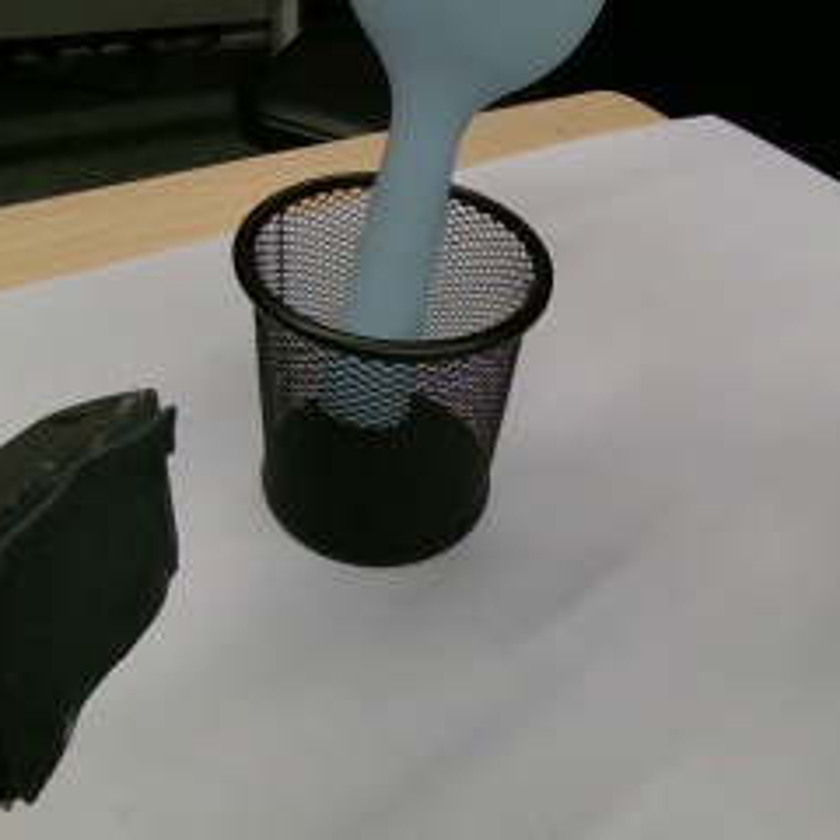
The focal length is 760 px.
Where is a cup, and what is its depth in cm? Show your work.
Position in the image: (379, 411)
Endpoints: (261, 384), (514, 351)
Span in pixels = sqrt((514 - 261)^2 + (384 - 351)^2) = 255 px
Physical span: about 7.5 cm
Distance from the camera = focal length * physical span / span in pixels = 760 * 7.5 / 255 = 22.4 cm
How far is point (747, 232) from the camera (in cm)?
46.4
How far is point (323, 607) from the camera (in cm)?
24.3
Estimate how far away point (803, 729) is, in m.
0.241
